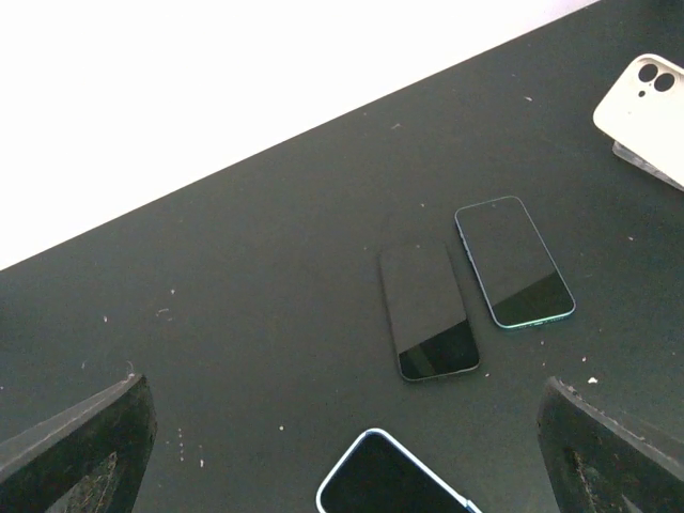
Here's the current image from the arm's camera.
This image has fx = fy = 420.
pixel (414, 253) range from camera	17.2 inches
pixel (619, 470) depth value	2.6 inches
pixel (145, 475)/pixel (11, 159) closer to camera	pixel (145, 475)
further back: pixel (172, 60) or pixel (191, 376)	pixel (172, 60)
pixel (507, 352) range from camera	14.1 inches
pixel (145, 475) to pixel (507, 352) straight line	13.1 inches
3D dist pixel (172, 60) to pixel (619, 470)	22.1 inches
